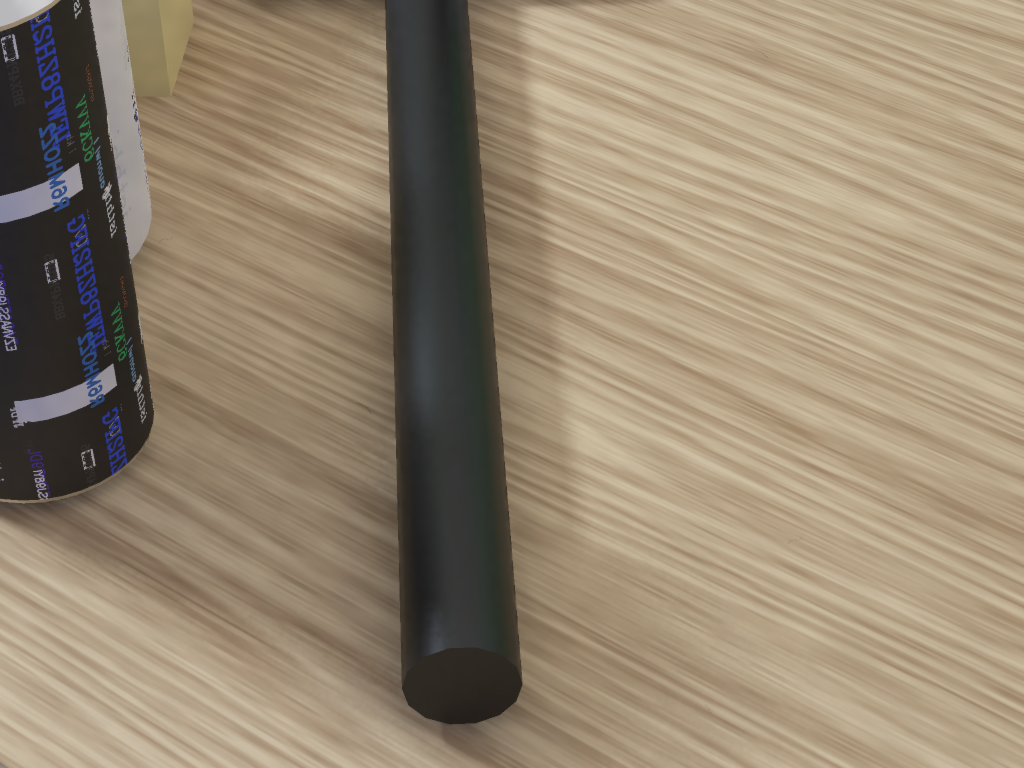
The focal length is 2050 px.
Q1. How far from the camera would you say the point at x=474, y=216 is (mm)? Tell me briefly.
A1. I'd say 530 millimeters.

Q2. Say how far the point at x=402, y=725 is from the point at x=486, y=684. Give it in mm. Tell me briefly.
A2. Roughly 22 millimeters in a straight line.

Q3. Give the 3D distance separating the point at x=474, y=216 and the point at x=62, y=420. Give it in mm. Tell me briefly.
A3. Roughly 125 millimeters in a straight line.

Q4. I want the one farther from the camera, the point at x=62, y=420 or the point at x=137, y=250. Tell me briefly.
A4. I'd go with the point at x=137, y=250.

Q5. is the point at x=372, y=422 nearer to camera compared to the point at x=486, y=684
(yes/no)
A5. no

